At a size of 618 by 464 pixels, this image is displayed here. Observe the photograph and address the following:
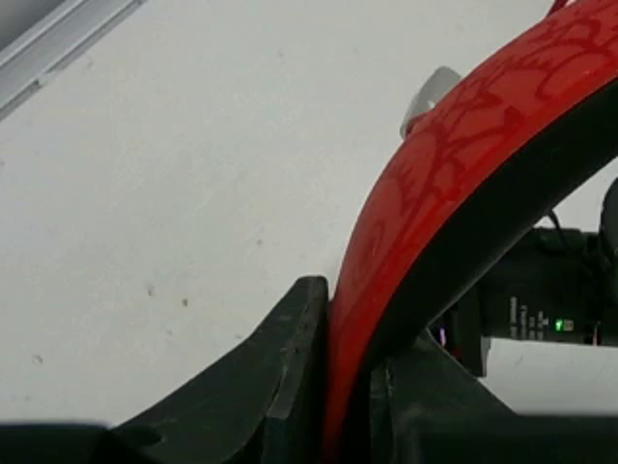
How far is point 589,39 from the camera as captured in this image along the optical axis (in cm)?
8.9

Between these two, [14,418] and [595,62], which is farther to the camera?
[14,418]

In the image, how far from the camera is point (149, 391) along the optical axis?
54.6 centimetres

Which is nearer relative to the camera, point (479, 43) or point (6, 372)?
point (6, 372)

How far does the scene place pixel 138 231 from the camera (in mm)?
582

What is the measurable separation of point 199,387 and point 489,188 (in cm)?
4.2

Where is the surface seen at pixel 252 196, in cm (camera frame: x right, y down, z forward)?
(-4.3, -2.8, 59.4)

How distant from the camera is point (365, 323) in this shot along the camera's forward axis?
98mm

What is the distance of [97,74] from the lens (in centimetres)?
62.1

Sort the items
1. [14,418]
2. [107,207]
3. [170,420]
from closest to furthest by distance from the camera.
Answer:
1. [170,420]
2. [14,418]
3. [107,207]

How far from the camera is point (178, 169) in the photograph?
0.598 metres

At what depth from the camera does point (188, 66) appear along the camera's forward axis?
62.7 centimetres

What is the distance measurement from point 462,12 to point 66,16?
340mm

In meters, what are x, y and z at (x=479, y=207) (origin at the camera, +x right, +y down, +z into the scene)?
(0.021, -0.003, 0.092)

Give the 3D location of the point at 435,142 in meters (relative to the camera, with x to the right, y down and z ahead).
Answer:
(0.017, -0.012, 0.099)

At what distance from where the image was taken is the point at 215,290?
57.0 centimetres

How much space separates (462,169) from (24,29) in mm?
641

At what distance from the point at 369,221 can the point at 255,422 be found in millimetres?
37

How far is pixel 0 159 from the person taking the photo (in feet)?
1.955

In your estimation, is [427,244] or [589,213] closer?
[427,244]

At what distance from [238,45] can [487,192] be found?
57.0 centimetres

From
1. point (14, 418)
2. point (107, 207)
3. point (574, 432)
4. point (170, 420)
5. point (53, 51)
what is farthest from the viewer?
point (53, 51)

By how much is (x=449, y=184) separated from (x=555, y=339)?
29.5cm
